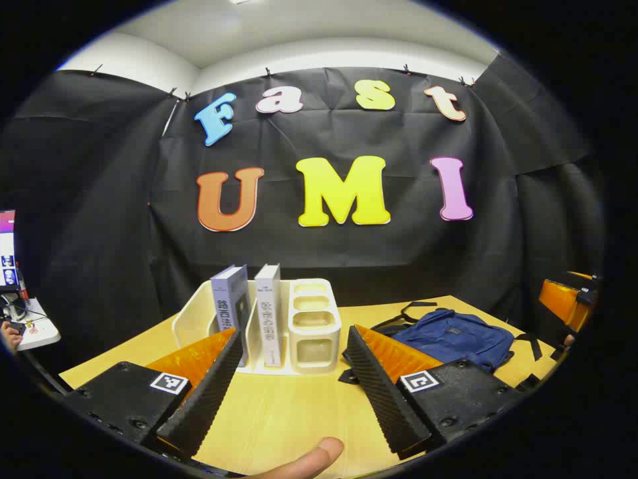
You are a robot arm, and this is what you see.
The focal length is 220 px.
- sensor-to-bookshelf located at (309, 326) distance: 393 mm
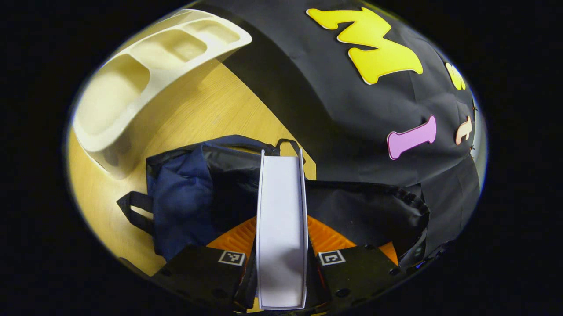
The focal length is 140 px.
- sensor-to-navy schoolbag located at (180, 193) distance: 149 mm
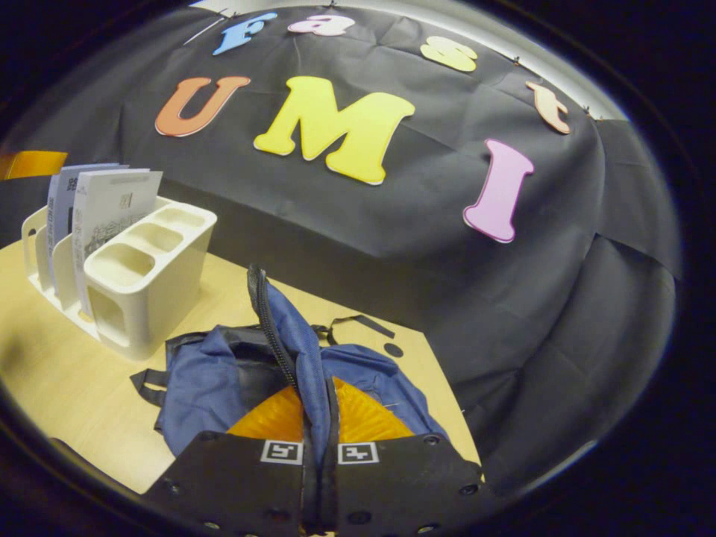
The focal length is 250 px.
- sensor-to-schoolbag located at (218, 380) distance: 232 mm
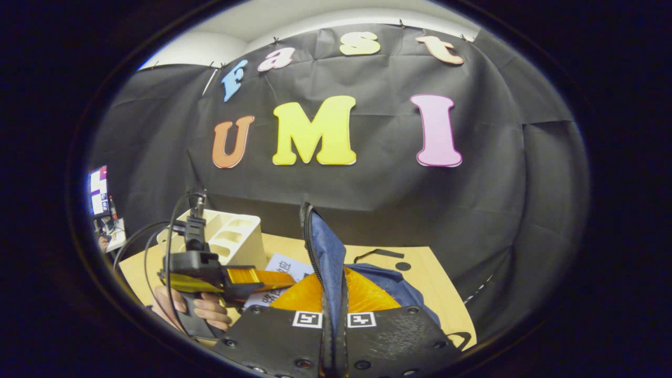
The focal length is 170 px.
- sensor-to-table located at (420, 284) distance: 410 mm
